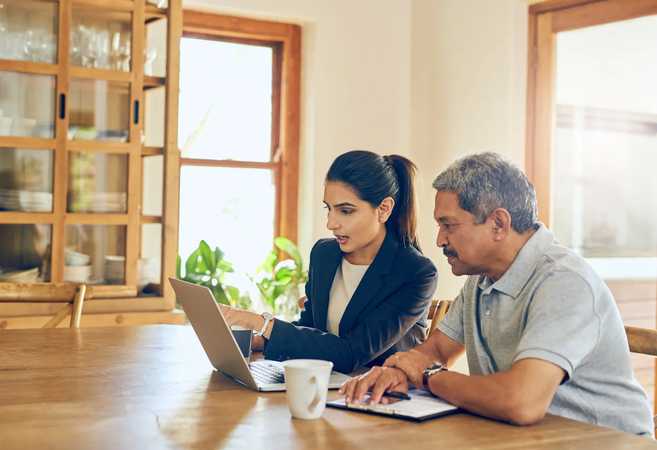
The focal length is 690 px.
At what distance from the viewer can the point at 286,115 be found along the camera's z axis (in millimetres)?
4105

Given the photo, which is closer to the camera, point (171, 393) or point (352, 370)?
point (171, 393)

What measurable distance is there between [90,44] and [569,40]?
2269 millimetres

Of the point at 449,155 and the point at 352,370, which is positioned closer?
the point at 352,370

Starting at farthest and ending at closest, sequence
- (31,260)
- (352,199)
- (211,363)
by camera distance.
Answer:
(31,260) > (352,199) > (211,363)

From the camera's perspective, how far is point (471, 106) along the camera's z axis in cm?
382

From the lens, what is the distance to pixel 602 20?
324cm

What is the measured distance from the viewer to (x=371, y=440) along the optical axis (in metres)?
1.03

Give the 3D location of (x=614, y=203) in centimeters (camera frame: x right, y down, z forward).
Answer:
(136, -10, 330)

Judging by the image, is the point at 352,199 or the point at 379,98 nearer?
the point at 352,199

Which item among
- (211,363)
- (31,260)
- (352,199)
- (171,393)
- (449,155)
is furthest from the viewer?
(449,155)

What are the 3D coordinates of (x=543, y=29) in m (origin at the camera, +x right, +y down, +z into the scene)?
(1.09, -0.99, 3.52)

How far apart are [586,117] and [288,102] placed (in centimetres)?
167

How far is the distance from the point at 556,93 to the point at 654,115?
1.73ft

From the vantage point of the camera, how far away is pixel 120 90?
3.15 metres

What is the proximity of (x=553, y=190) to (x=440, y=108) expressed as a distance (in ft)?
2.86

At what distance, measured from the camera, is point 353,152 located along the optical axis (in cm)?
202

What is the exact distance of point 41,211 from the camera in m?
2.98

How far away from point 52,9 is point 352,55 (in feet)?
5.67

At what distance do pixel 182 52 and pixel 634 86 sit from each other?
7.71ft

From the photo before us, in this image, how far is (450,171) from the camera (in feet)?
4.91

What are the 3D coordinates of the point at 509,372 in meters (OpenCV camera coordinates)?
(0.32, 0.26, 1.21)

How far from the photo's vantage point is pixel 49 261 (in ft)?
9.84
